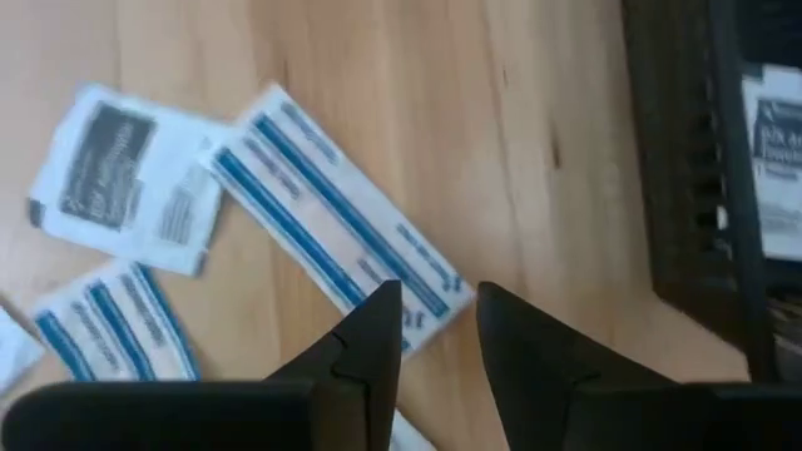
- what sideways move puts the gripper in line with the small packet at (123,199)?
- Left 99 millimetres
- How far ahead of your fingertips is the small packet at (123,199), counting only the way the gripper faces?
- Approx. 28 millimetres
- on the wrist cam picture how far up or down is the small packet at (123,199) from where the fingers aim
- Up 18 millimetres
